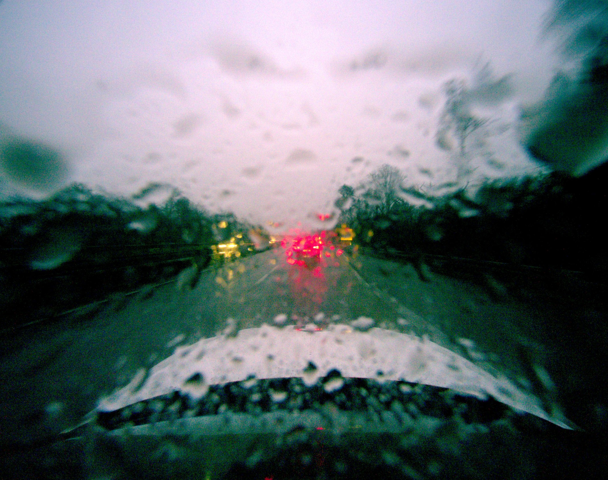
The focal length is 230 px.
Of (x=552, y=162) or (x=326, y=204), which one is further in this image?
(x=326, y=204)

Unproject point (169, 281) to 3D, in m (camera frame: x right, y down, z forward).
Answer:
(-5.37, 1.62, 8.80)

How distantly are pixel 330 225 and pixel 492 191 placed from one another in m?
27.6

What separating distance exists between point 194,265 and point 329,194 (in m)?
35.1

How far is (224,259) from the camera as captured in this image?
55.6 feet

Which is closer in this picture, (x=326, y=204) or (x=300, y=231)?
(x=300, y=231)

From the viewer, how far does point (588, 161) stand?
960 centimetres

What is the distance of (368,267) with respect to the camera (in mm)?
44006

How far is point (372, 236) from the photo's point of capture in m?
44.3

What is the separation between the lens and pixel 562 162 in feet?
34.6

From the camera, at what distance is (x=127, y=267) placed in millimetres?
8553

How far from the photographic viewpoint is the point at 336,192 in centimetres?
4463

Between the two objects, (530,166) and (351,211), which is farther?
(351,211)

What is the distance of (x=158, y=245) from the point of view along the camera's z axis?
11324 millimetres

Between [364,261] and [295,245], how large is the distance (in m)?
32.7

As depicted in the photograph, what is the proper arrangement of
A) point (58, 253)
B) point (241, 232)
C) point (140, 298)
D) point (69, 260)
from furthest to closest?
1. point (241, 232)
2. point (69, 260)
3. point (58, 253)
4. point (140, 298)

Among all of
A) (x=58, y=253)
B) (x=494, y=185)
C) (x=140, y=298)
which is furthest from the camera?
(x=494, y=185)

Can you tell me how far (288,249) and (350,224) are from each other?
32.4 m

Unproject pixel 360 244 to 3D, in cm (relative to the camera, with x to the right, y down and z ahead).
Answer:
(1021, 117, 4470)

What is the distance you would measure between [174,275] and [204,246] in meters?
6.95

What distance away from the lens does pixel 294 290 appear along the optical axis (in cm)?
682

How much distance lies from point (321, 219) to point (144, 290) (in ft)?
129

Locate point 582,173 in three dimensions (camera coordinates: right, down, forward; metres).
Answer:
(12.41, -2.93, 10.30)
